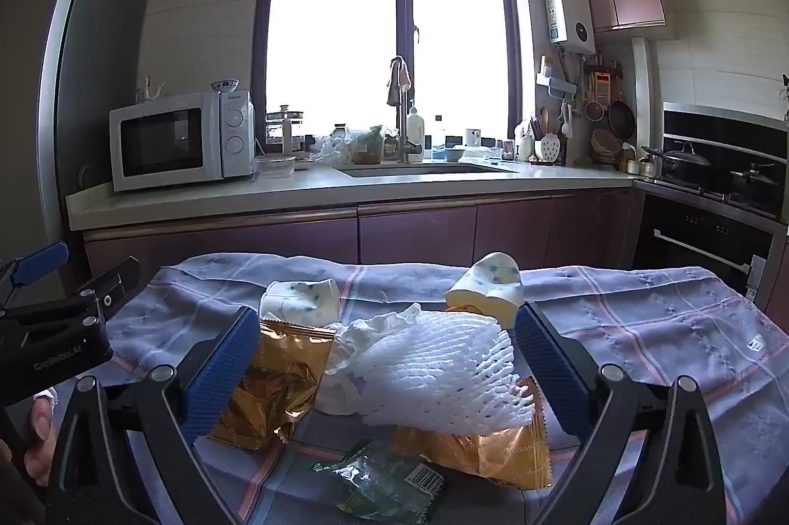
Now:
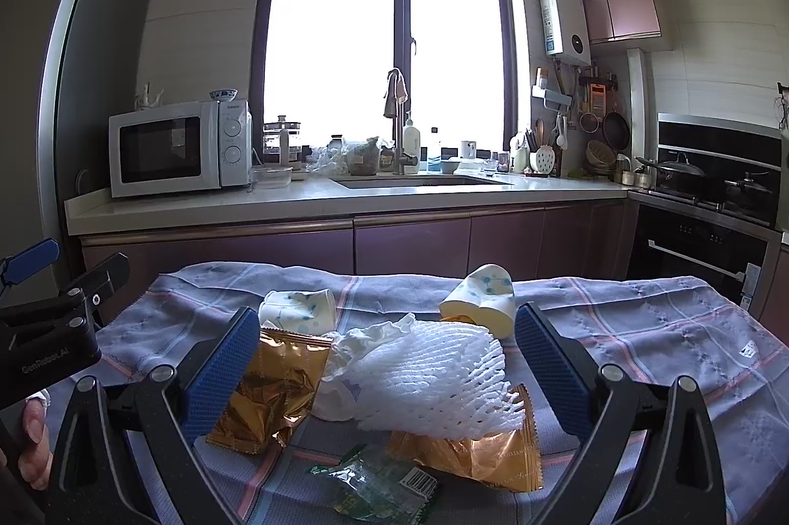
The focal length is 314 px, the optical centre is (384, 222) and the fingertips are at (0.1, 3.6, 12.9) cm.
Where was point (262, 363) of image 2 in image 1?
[263, 356]
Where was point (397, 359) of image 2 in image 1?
[402, 351]
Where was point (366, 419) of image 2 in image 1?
[371, 414]
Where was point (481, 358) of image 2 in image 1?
[489, 350]
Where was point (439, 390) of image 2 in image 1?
[446, 383]
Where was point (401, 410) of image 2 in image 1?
[406, 404]
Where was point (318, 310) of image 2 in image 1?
[321, 300]
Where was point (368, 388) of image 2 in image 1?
[372, 381]
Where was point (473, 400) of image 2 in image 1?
[481, 394]
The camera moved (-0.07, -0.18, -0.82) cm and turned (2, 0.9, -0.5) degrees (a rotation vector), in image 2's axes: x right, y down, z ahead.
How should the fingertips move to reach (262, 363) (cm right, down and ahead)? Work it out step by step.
In image 1: (263, 356)
Lens distortion: too large to triangulate
Depth by eye ≈ 21.2 cm
Right of the camera ≈ -9.5 cm
Down from the camera ≈ 11.0 cm
Offset = (right, down, depth) - fingertips = (-9.5, 11.0, 21.2) - (0.1, 3.6, 12.9) = (-9.6, 7.4, 8.3) cm
Would the fingertips close on that exact spot? no
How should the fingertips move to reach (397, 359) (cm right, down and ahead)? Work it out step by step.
In image 1: (402, 351)
Lens distortion: small
Without the rotation = (402, 351) rotated by (-2, -0.9, 0.5) degrees = (396, 364)
Shift in y = 364 - 359 = 5 px, too small to triangulate
Depth by eye ≈ 19.6 cm
Right of the camera ≈ 0.8 cm
Down from the camera ≈ 9.2 cm
Offset = (right, down, depth) - fingertips = (0.8, 9.2, 19.6) - (0.1, 3.6, 12.9) = (0.7, 5.6, 6.7) cm
Would the fingertips close on that exact spot? no
